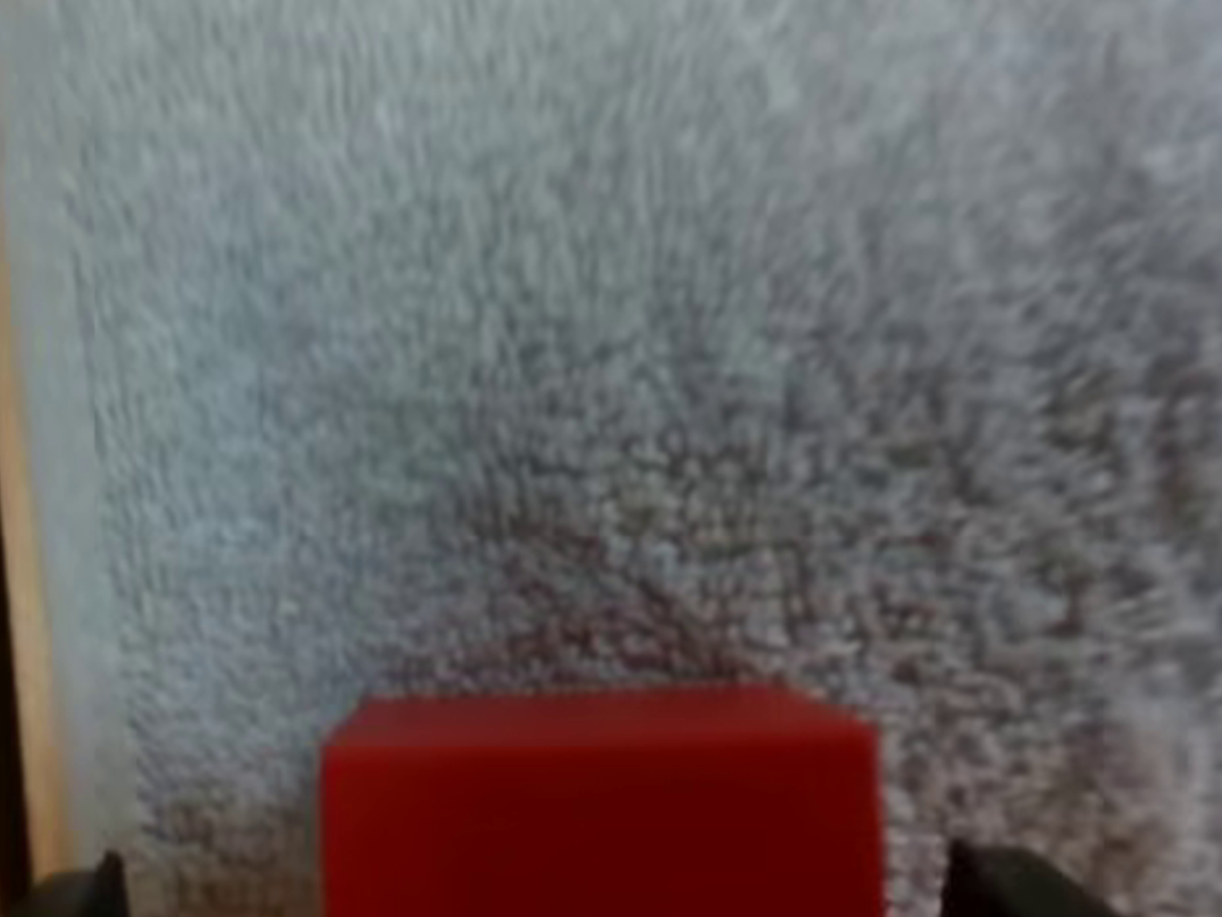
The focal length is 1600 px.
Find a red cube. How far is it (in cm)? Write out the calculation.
Position in the image: (603, 876)
Endpoints: (321, 903), (884, 903)
Size in the image = 884 - 321 = 563 px
Physical size ~ 3.8 cm
Depth = focal length * physical size / size in the image = 1600 * 3.8 / 563 = 10.8 cm
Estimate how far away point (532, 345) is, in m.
0.150
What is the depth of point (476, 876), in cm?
10.9
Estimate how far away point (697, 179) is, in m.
0.150
